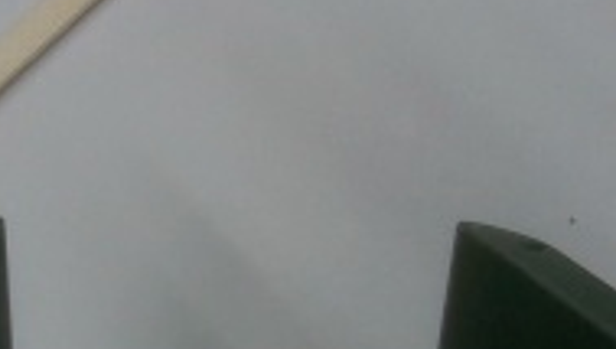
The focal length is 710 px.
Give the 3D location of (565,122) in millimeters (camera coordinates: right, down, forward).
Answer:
(64, -13, 201)

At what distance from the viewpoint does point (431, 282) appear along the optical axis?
0.177m

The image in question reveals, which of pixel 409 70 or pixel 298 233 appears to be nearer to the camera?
pixel 298 233

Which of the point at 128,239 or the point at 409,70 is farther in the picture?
the point at 409,70

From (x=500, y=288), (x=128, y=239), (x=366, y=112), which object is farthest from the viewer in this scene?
(x=366, y=112)

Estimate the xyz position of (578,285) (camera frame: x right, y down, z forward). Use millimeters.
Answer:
(30, 13, 86)

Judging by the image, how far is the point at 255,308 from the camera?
0.167 m

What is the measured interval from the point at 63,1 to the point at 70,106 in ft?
0.108

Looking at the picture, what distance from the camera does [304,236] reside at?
176 millimetres

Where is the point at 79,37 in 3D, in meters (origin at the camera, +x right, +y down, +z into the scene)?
(-0.062, -0.038, 0.189)

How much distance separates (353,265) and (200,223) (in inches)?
1.51

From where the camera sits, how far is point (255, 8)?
201mm

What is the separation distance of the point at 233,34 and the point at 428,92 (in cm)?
5.4

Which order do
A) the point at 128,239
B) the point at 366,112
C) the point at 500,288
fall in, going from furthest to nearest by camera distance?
the point at 366,112 → the point at 128,239 → the point at 500,288

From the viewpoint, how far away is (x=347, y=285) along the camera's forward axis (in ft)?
0.568

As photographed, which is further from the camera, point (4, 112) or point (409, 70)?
point (409, 70)

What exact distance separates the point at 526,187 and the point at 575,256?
0.065 feet

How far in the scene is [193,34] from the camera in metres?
0.195

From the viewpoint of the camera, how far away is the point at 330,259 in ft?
0.575

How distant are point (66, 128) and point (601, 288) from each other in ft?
0.438

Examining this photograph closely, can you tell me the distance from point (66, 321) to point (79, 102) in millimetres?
59

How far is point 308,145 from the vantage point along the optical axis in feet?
0.612

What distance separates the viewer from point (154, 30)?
0.635 ft
